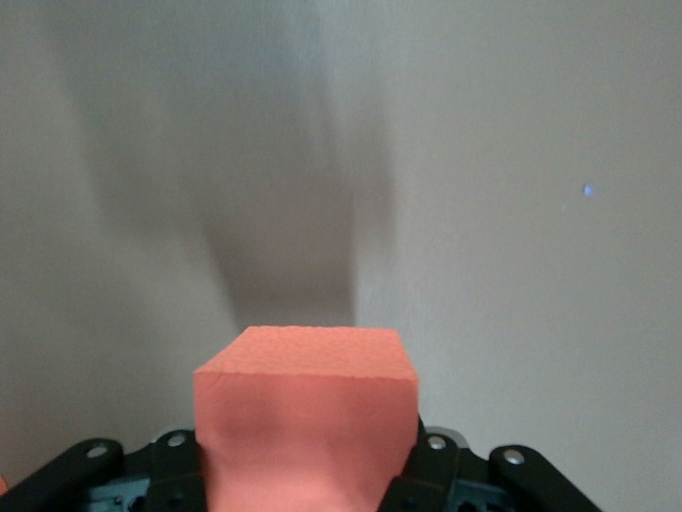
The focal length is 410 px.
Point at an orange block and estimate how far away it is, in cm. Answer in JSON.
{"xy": [306, 415], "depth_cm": 10.5}
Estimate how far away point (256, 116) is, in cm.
19.7
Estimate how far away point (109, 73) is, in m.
0.19
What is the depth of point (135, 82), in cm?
19.0
